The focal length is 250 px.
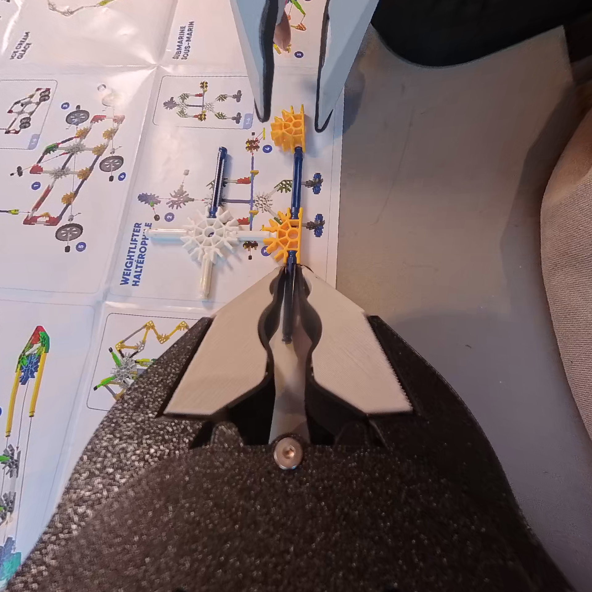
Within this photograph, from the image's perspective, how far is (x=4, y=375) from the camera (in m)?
0.149

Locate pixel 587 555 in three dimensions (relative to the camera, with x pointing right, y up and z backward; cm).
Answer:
(13.4, -11.9, -11.4)

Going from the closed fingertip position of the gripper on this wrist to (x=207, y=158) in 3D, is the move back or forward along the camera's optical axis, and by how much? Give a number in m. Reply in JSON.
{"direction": "forward", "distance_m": 0.025}

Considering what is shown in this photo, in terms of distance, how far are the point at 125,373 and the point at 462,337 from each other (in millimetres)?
195

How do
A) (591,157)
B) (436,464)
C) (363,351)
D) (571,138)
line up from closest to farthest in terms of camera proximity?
(436,464), (363,351), (591,157), (571,138)

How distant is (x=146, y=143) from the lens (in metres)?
0.182

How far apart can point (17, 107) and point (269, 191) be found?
0.219m

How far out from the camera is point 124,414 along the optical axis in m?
0.063

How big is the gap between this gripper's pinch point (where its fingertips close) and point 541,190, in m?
0.162

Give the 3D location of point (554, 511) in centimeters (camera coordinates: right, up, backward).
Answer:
(12.4, -10.3, -11.9)

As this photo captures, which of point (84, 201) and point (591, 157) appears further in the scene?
point (84, 201)

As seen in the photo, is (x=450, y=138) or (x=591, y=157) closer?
(x=591, y=157)

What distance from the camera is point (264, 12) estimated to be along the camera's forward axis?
4.81 inches

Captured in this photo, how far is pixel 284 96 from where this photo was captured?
18.4 centimetres

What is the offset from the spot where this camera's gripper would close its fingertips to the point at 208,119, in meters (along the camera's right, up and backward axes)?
(-0.065, 0.117, -0.032)

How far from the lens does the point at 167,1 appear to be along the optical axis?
211mm

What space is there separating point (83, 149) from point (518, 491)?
0.342 metres

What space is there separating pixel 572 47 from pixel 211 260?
0.966ft

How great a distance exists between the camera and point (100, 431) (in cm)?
6.3

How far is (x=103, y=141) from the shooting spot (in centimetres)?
18.5

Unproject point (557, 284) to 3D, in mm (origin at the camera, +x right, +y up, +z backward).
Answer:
(139, 6, -131)

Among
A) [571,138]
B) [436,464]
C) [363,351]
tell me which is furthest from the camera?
[571,138]

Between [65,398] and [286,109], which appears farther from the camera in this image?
[286,109]

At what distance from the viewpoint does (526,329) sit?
138mm

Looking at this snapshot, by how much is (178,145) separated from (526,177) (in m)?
0.236

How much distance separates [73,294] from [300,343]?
14.9 cm

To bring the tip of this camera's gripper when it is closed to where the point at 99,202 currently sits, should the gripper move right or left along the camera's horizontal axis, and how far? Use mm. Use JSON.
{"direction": "left", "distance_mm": 138}
